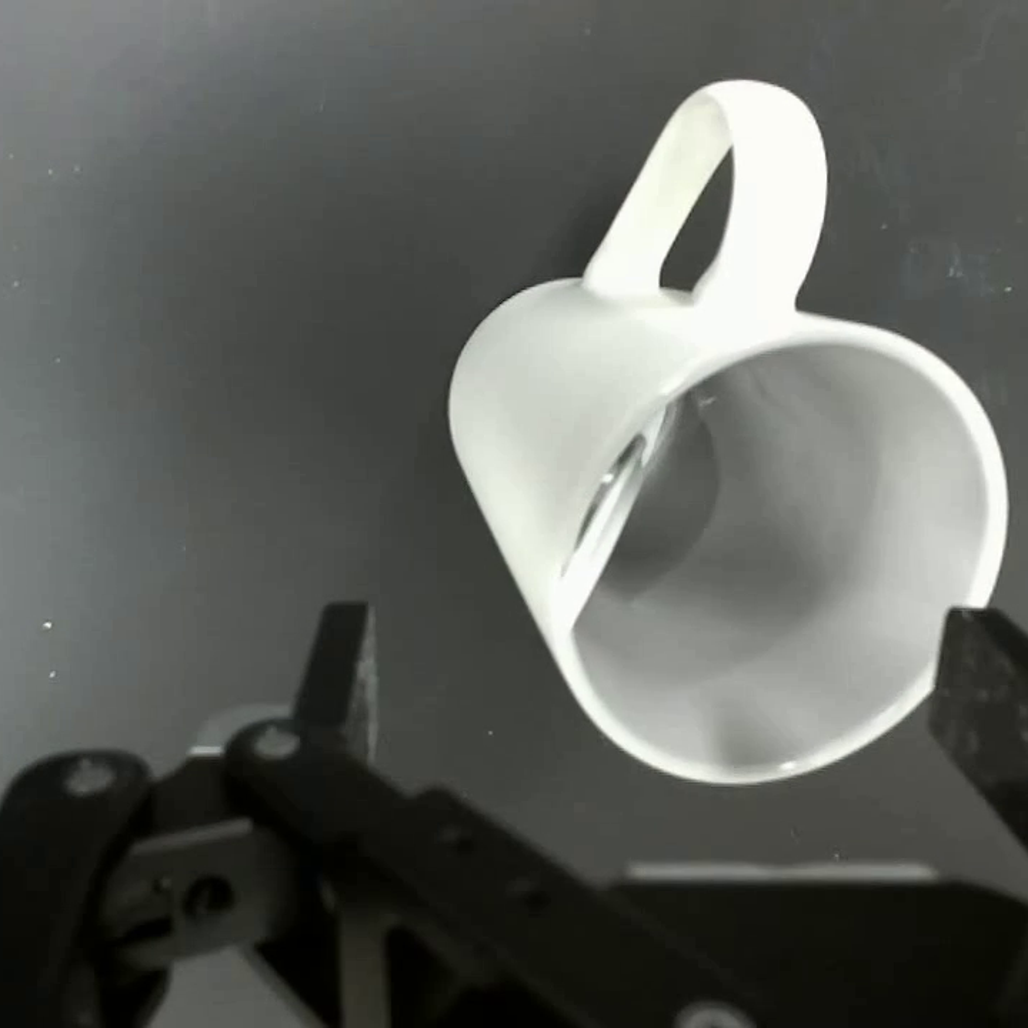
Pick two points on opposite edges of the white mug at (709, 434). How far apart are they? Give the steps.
True size ≈ 12.5 cm
Edges: (600, 246), (883, 732)
Size in the image = √((883 - 600)² + (732 - 246)²) = 562 px
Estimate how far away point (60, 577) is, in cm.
28.6
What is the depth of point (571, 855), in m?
0.36
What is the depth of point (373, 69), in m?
0.26
